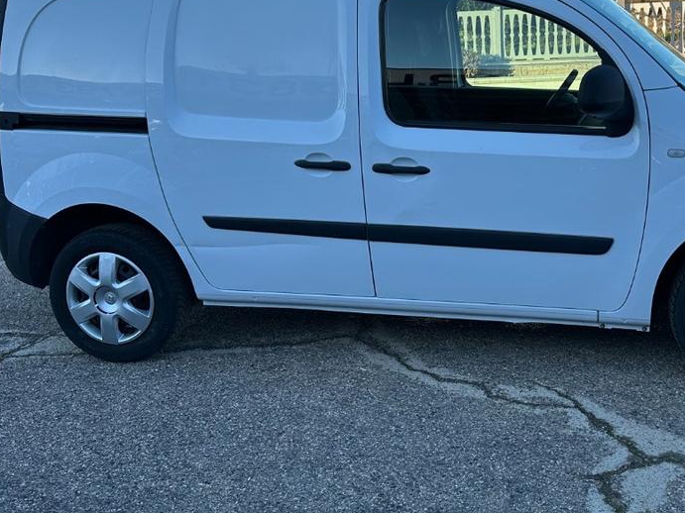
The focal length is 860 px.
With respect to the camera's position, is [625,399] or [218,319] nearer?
[625,399]

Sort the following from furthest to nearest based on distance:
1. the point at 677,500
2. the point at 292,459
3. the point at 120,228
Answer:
the point at 120,228 → the point at 292,459 → the point at 677,500

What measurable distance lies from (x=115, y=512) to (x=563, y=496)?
4.98ft

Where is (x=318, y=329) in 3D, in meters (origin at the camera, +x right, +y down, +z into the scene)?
(-0.12, 0.39, 4.70)

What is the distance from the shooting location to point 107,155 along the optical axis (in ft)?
13.5

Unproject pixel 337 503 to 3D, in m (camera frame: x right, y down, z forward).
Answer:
(-0.01, 0.84, 3.01)

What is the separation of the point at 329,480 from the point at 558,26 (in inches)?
80.9

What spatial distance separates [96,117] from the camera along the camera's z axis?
410 centimetres

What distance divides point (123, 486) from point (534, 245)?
1.83m

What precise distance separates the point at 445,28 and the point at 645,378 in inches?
70.7

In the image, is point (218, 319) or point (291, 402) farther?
point (218, 319)

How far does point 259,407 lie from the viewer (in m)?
3.79

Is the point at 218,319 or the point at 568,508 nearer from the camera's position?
the point at 568,508

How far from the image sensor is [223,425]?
144 inches

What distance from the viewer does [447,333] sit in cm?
448

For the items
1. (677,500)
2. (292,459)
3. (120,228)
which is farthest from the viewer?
(120,228)

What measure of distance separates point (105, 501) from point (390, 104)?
187 centimetres

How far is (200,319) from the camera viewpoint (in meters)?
5.00

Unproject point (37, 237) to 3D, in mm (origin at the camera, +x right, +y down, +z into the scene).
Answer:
(-1447, -102, 4340)

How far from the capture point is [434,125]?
3632 mm

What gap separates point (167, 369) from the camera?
4.28 meters

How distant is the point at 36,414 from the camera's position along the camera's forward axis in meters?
3.92

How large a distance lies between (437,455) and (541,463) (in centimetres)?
39
